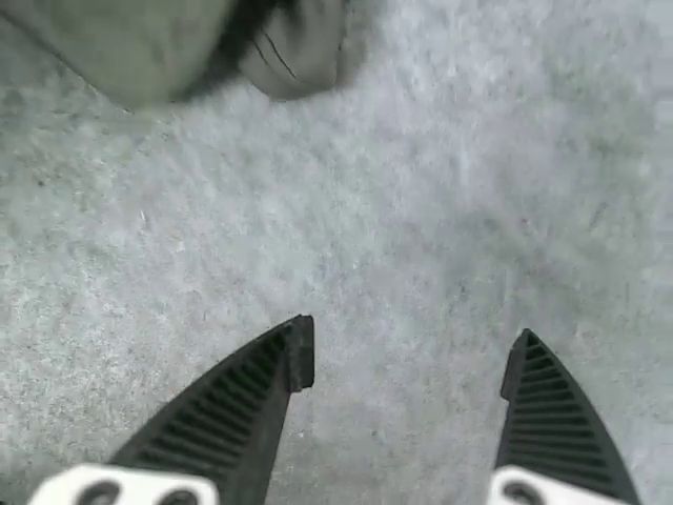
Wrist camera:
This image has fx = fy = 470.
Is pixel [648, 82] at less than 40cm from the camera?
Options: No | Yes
Yes
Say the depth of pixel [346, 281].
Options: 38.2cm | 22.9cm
22.9cm
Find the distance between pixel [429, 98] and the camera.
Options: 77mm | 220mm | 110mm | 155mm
220mm
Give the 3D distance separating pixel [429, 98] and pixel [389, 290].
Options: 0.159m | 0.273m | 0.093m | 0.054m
0.093m
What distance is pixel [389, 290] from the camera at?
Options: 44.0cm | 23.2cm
23.2cm
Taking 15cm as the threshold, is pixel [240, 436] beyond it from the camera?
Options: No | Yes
No
